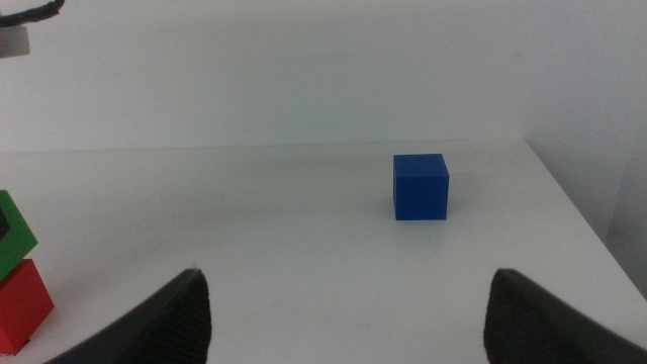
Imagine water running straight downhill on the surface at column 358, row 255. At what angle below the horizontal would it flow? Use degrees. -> 0
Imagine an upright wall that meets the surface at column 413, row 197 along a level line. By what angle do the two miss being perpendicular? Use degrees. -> 85
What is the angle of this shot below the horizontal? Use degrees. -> 28
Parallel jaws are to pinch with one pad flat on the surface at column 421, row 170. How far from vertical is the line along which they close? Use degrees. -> 4
